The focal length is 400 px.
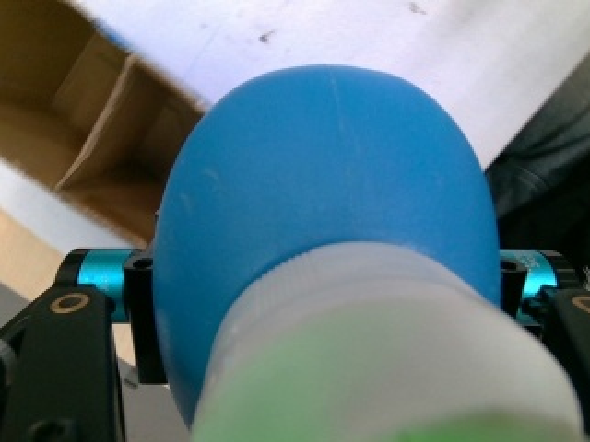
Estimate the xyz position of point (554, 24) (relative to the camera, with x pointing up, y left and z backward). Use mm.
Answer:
(190, -250, -401)

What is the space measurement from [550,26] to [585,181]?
0.694 ft

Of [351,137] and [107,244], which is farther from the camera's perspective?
[107,244]

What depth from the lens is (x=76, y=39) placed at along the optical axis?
34.9 centimetres

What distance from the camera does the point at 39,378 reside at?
0.062 metres

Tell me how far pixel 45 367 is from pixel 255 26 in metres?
0.378

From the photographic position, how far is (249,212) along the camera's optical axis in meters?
0.083

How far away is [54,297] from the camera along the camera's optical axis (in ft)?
0.267

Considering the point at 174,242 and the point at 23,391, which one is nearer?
the point at 23,391

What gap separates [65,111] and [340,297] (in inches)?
15.97

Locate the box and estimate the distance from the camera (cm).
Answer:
[19,102], 32.5 cm

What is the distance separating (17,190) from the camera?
0.399m

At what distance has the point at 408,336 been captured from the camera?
0.190 feet

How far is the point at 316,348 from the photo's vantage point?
0.189 ft

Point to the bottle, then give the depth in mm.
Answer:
(323,201), 82 mm

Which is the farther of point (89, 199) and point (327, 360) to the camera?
point (89, 199)

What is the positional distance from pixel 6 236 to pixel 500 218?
60.8cm

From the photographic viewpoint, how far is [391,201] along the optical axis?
84mm

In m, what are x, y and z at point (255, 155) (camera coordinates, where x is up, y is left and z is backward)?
(0.014, 0.009, -0.085)
